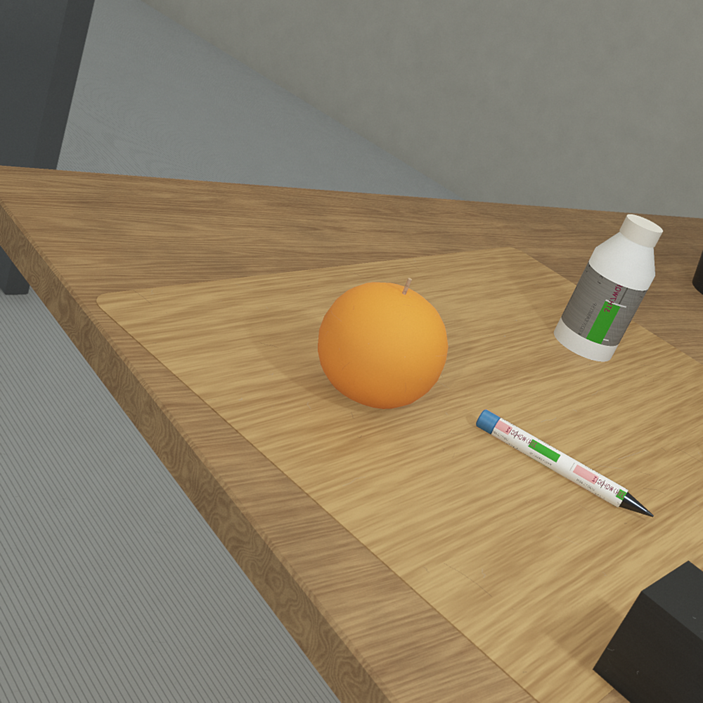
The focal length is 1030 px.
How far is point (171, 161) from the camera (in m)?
2.897
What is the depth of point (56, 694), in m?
1.219
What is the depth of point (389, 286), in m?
0.620
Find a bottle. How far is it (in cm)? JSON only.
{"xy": [610, 291], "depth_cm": 80.1}
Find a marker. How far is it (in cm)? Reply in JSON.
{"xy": [559, 462], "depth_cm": 63.9}
